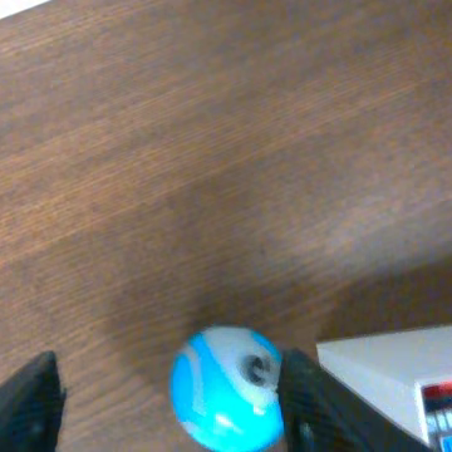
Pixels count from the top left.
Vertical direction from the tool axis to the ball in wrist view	down
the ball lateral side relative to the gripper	right
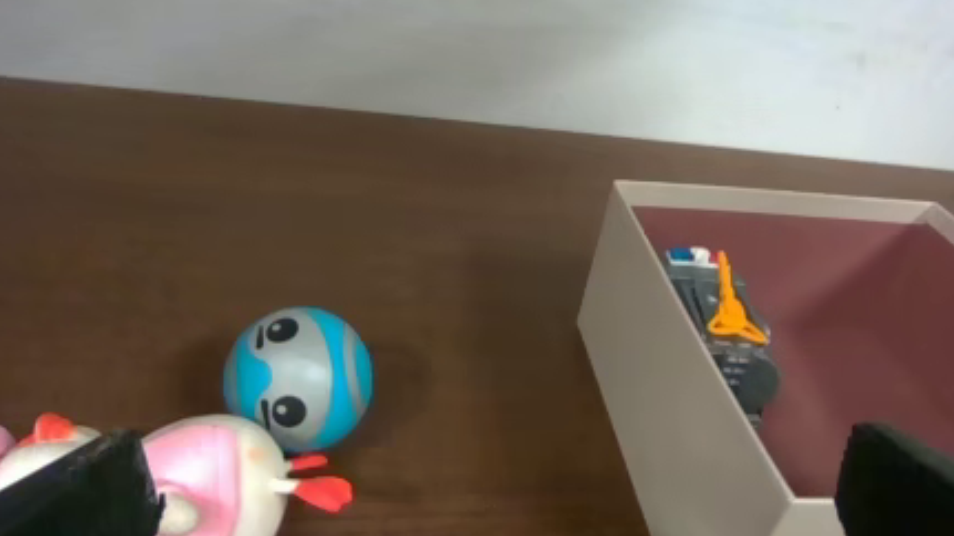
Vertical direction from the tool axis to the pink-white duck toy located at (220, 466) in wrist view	down
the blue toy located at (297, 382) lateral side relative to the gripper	left
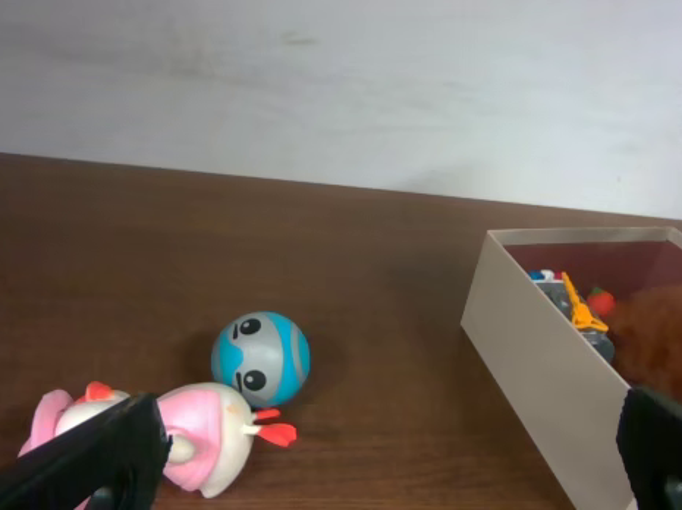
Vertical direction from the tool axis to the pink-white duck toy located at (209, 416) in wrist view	down
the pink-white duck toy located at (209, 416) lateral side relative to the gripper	left
